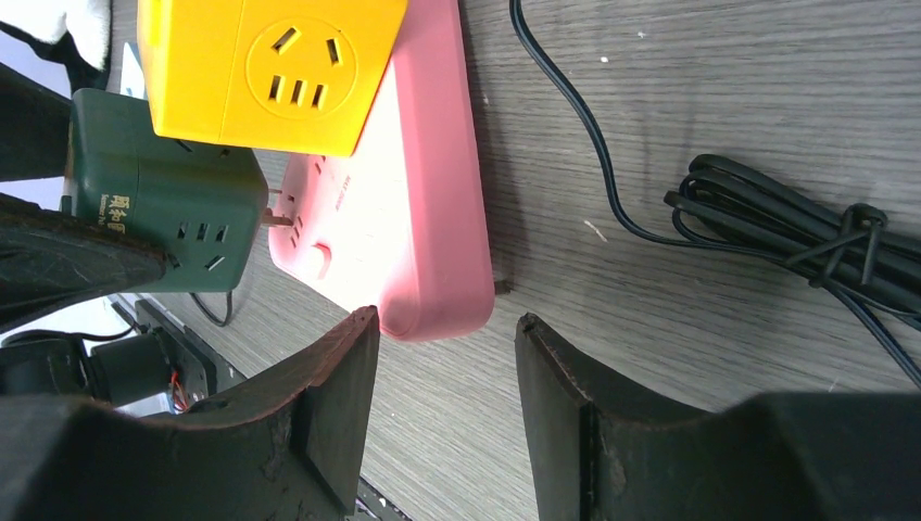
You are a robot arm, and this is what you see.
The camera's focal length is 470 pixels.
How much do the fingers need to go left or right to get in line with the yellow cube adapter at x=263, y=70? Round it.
2 inches left
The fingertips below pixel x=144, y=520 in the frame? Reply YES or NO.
NO
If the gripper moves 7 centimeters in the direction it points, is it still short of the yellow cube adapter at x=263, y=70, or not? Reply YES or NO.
NO
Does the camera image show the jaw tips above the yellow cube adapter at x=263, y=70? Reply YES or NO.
NO
